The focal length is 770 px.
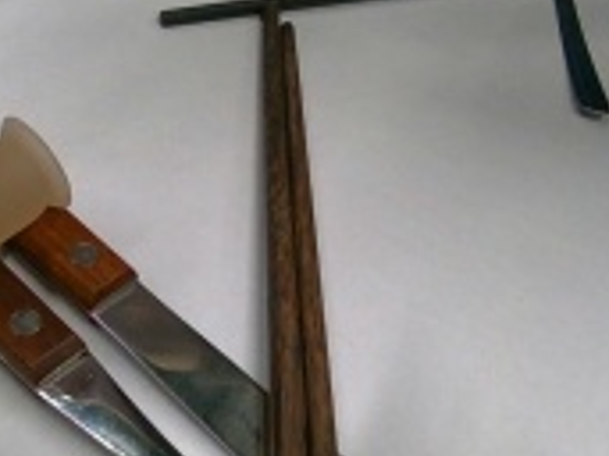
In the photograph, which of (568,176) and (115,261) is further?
(568,176)

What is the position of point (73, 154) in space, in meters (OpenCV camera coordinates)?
(-0.057, -0.018, 0.184)

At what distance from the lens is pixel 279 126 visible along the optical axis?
202 mm

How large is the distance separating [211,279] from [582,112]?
0.14 m

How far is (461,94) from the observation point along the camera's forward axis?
0.24 m

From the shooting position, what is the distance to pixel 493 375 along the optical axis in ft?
0.55

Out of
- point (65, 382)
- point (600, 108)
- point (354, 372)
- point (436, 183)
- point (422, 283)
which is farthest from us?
point (600, 108)

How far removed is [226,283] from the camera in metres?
0.17

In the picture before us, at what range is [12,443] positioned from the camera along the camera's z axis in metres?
0.13

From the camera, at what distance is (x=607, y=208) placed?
21.6 centimetres

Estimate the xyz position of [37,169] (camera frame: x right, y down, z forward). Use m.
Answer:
(-0.051, -0.011, 0.143)

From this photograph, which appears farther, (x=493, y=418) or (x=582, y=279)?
(x=582, y=279)

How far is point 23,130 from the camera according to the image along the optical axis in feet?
0.47

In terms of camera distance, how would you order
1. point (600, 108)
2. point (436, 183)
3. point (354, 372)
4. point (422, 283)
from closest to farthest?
point (354, 372) → point (422, 283) → point (436, 183) → point (600, 108)

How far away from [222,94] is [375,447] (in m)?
0.11

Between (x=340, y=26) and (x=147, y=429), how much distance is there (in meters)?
0.15

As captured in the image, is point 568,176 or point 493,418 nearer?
point 493,418

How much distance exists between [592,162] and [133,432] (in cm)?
15.6

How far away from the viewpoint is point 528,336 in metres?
0.18

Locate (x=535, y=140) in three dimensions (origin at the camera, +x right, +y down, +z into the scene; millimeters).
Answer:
(65, -25, 230)

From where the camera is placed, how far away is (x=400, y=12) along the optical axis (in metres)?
0.26

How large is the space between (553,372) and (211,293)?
3.00 inches

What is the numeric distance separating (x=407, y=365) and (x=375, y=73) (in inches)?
4.07
